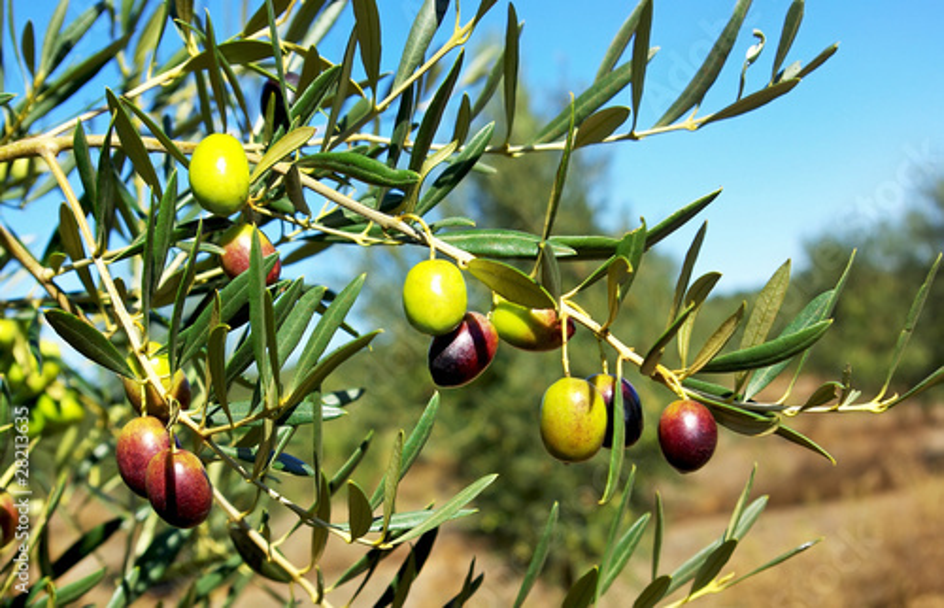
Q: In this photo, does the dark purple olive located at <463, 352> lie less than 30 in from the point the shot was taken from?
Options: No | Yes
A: Yes
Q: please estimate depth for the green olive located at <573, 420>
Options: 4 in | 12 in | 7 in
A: 12 in
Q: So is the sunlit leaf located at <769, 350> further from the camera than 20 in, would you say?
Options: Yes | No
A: No
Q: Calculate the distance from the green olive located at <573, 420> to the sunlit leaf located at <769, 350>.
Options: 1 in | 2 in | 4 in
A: 2 in
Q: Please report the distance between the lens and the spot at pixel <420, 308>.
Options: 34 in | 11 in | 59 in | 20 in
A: 11 in
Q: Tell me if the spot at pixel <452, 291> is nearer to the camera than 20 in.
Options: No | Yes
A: Yes
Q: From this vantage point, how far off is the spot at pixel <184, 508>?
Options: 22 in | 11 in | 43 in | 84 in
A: 11 in
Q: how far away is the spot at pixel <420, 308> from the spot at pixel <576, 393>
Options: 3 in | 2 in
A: 2 in
